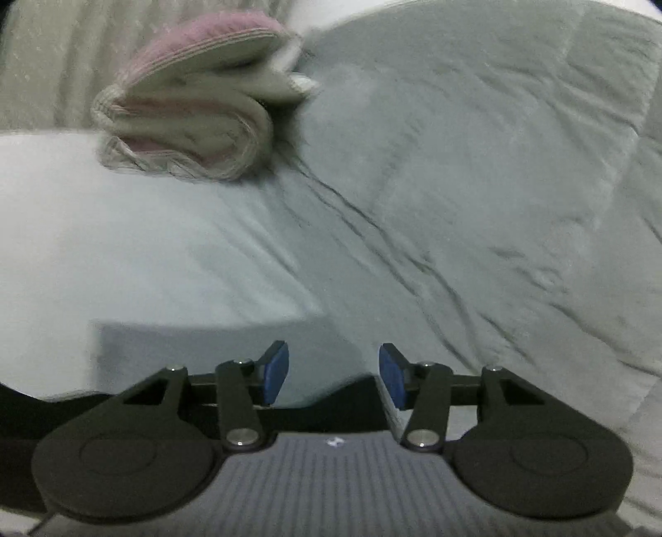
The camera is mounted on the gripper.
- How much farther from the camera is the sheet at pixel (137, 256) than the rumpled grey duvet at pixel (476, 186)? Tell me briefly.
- by 2.5 inches
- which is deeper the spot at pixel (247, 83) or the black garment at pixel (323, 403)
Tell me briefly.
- I'd go with the spot at pixel (247, 83).
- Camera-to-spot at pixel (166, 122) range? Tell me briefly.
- Roughly 25.3 inches from the viewpoint.
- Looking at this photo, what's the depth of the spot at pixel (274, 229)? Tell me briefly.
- About 22.7 inches from the camera.
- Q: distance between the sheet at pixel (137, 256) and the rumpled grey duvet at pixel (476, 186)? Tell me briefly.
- Roughly 18.1 inches.
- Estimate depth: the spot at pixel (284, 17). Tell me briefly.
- Around 63.6 inches.
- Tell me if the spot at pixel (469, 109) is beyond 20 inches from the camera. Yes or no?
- No.
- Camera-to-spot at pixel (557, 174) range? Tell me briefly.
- Its depth is about 9.3 inches.
